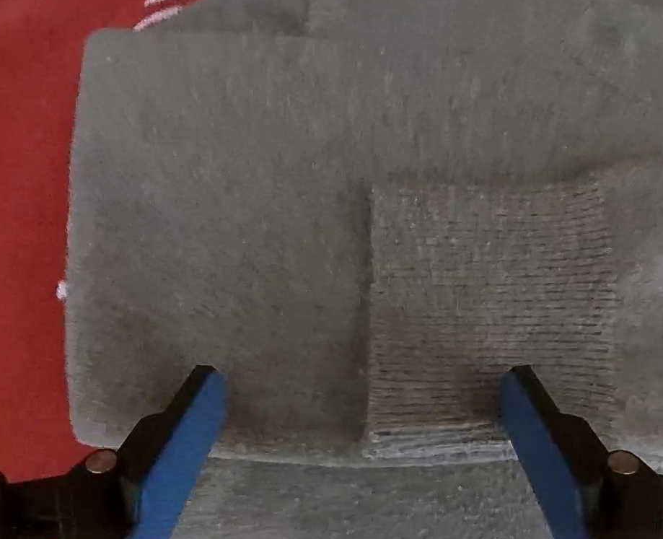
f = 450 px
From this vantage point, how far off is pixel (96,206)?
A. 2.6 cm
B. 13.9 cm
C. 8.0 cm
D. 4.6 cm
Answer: B
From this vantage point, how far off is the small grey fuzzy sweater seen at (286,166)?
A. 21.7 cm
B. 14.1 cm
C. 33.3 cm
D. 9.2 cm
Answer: B
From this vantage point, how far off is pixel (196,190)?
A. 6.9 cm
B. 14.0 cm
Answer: B
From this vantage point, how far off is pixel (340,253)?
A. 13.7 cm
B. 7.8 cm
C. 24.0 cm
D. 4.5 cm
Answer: A
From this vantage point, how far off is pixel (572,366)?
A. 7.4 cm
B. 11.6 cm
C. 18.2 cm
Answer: B
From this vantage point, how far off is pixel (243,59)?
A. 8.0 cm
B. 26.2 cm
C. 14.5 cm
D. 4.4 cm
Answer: C
